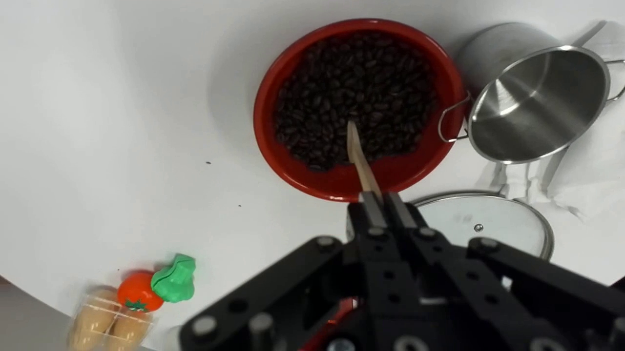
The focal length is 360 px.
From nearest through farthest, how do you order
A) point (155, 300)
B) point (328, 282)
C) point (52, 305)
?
point (328, 282) < point (155, 300) < point (52, 305)

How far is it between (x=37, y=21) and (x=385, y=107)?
292 millimetres

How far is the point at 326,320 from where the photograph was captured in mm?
118

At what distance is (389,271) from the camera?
10.0 cm

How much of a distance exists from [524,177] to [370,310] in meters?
0.34

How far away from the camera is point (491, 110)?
0.33 meters

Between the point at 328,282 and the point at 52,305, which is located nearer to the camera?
the point at 328,282

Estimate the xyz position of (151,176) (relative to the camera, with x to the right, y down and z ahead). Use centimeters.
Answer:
(-17.5, 0.1, 39.2)

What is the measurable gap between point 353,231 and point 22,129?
37.9 centimetres

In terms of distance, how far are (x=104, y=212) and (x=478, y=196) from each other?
1.413ft

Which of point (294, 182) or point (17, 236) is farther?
point (17, 236)

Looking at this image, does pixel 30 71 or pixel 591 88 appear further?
pixel 30 71

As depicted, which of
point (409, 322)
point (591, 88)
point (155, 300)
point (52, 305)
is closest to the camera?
point (409, 322)

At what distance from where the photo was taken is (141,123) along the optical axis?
350 mm

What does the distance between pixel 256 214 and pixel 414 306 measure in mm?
351

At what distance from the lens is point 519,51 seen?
241mm

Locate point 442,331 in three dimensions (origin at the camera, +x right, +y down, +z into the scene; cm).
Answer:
(2.8, 3.4, 7.8)

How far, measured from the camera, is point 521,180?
364mm

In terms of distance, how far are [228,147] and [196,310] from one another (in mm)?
324

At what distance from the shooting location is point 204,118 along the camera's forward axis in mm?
346

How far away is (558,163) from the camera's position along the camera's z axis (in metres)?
0.35

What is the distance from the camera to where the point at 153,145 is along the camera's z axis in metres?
0.37

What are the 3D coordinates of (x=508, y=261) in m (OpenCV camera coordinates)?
(0.062, 0.027, 0.114)
